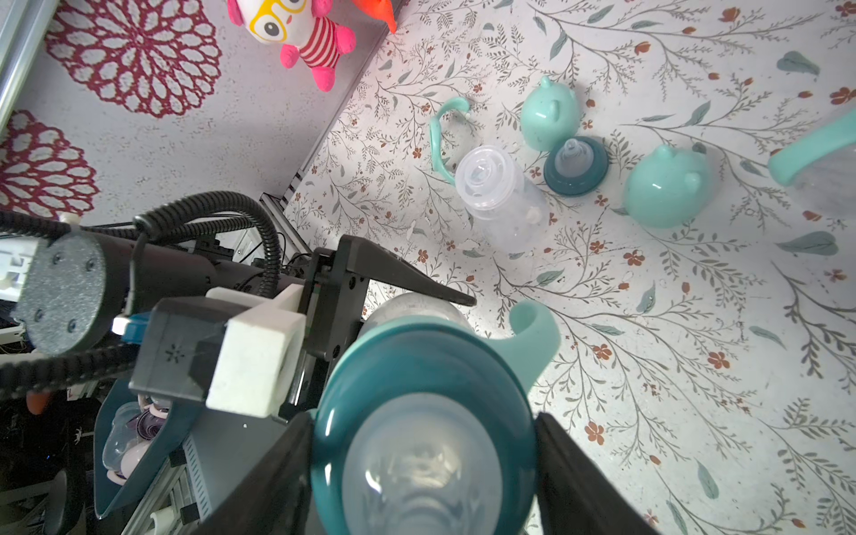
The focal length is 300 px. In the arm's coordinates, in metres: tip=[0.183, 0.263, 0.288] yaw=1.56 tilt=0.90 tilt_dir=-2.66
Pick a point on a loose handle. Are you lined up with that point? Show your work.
Loose handle: pixel (436, 134)
Where the gripper would land if it went straight down: (426, 432)
Error right in the image ≈ -0.106 m, ignoring height (the point only appears right of the landing spot because of the viewpoint)
Error up in the image ≈ 0.286 m
Image right, in the arm's axes = (cos(yaw), sin(yaw)) = (cos(1.56), sin(1.56)) = (0.011, 1.000)
Image up, in the arm's axes = (-sin(yaw), cos(yaw)) = (-1.000, 0.011)
Move = error right × image right + error up × image up = -0.106 × (0.011, 1.000) + 0.286 × (-1.000, 0.011) = (-0.287, -0.103) m
New position = tip + move = (0.183, 0.263) + (-0.287, -0.103) = (-0.104, 0.160) m
Distance to move = √((-0.287)² + (-0.103)²) = 0.305 m
Lined up (within 0.02 m)? 0.305 ≥ 0.02, so no
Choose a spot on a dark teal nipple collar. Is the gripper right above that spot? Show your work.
Dark teal nipple collar: pixel (416, 365)
Where the gripper would land if it went straight down: (426, 432)
Error right in the image ≈ 0.008 m, ignoring height (the point only appears left of the landing spot because of the viewpoint)
Error up in the image ≈ 0.019 m
Image right, in the arm's axes = (cos(yaw), sin(yaw)) = (cos(1.56), sin(1.56)) = (0.011, 1.000)
Image up, in the arm's axes = (-sin(yaw), cos(yaw)) = (-1.000, 0.011)
Move = error right × image right + error up × image up = 0.008 × (0.011, 1.000) + 0.019 × (-1.000, 0.011) = (-0.019, 0.008) m
New position = tip + move = (0.183, 0.263) + (-0.019, 0.008) = (0.164, 0.271) m
Distance to move = √((-0.019)² + 0.008²) = 0.021 m
Lined up (within 0.02 m)? 0.021 ≥ 0.02, so no
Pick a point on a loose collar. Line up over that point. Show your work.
Loose collar: pixel (577, 167)
Where the gripper would land if it went straight down: (426, 432)
Error right in the image ≈ 0.049 m
Error up in the image ≈ 0.211 m
Image right, in the arm's axes = (cos(yaw), sin(yaw)) = (cos(1.56), sin(1.56)) = (0.011, 1.000)
Image up, in the arm's axes = (-sin(yaw), cos(yaw)) = (-1.000, 0.011)
Move = error right × image right + error up × image up = 0.049 × (0.011, 1.000) + 0.211 × (-1.000, 0.011) = (-0.210, 0.051) m
New position = tip + move = (0.183, 0.263) + (-0.210, 0.051) = (-0.027, 0.314) m
Distance to move = √((-0.210)² + 0.051²) = 0.216 m
Lined up to begin with (within 0.02 m)? 0.216 ≥ 0.02, so no
